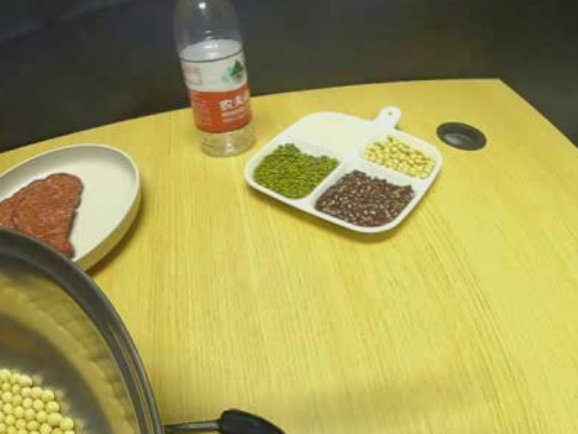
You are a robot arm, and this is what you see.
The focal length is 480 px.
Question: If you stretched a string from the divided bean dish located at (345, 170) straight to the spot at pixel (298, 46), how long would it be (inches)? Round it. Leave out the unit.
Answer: 9

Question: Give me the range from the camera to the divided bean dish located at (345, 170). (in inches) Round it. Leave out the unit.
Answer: 17

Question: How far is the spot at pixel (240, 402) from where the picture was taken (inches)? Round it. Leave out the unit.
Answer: 11

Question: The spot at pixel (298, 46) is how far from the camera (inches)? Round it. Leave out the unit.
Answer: 22

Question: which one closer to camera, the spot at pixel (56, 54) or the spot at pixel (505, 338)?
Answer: spot at pixel (505, 338)

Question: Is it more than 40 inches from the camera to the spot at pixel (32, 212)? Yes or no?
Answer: No

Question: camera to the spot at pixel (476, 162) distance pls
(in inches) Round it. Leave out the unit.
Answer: 18

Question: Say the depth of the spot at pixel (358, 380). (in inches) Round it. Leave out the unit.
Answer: 11

